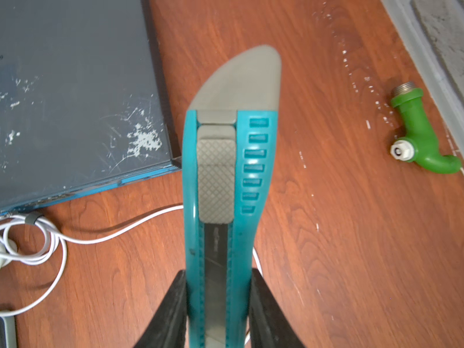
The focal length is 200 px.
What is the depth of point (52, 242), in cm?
25.9
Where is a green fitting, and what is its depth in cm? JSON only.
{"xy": [415, 148], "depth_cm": 21.6}
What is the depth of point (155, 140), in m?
0.225
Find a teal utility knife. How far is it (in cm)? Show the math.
Position in the image: (229, 138)
Edge pixels: (183, 193), (266, 199)
Size in pixels = sqrt((266 - 183)**2 + (199 - 193)**2) = 83 px
Real size ~ 3.1 cm
Distance from the camera = focal length * real size / size in pixels = 200 * 3.1 / 83 = 7.5 cm
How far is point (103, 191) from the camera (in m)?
0.271
